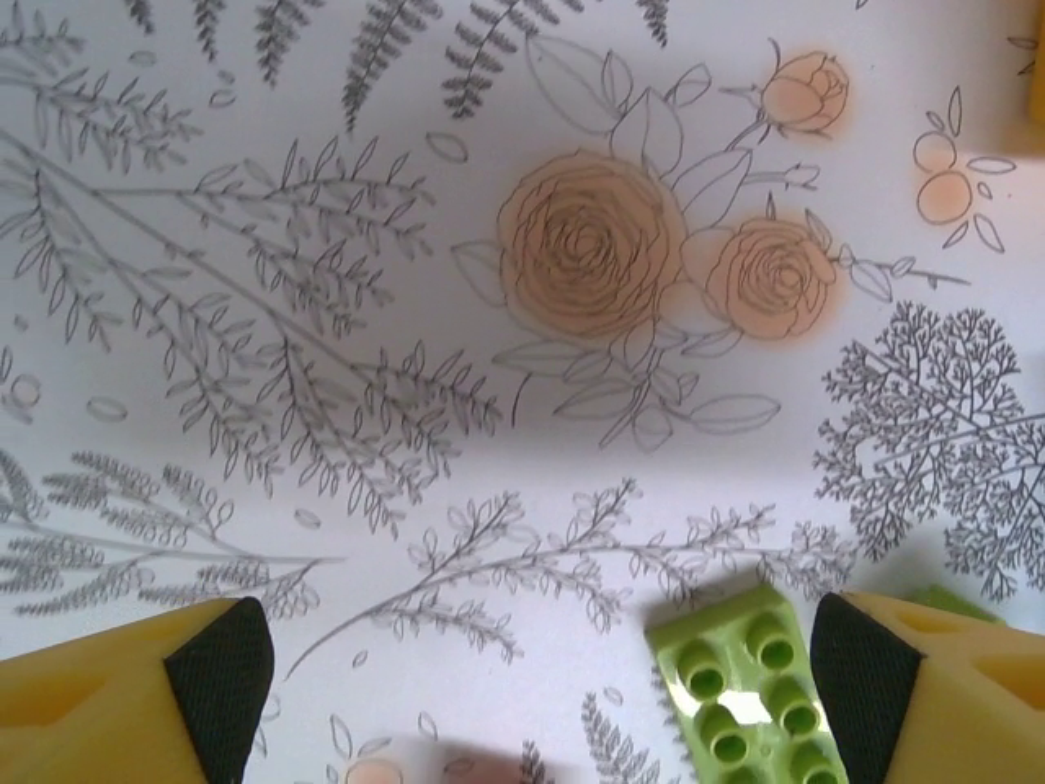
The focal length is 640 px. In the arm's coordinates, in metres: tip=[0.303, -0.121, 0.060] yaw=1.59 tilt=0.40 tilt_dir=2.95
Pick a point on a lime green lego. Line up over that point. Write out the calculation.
Lime green lego: at (743, 688)
Spot straight below the gripper: (519, 535)
Error right in the image ≈ 0.048 m
Error up in the image ≈ -0.034 m
Image right, in the arm's axes = (cos(yaw), sin(yaw)) = (cos(1.59), sin(1.59)) = (-0.019, 1.000)
Image up, in the arm's axes = (-sin(yaw), cos(yaw)) = (-1.000, -0.019)
Move = error right × image right + error up × image up = 0.048 × (-0.019, 1.000) + (-0.034) × (-1.000, -0.019) = (0.033, 0.049) m
Target = tip + move = (0.303, -0.121) + (0.033, 0.049) = (0.336, -0.072) m
Length of the move = √(0.033² + 0.049²) = 0.059 m
Lined up already (within 0.02 m)? 0.059 ≥ 0.02, so no
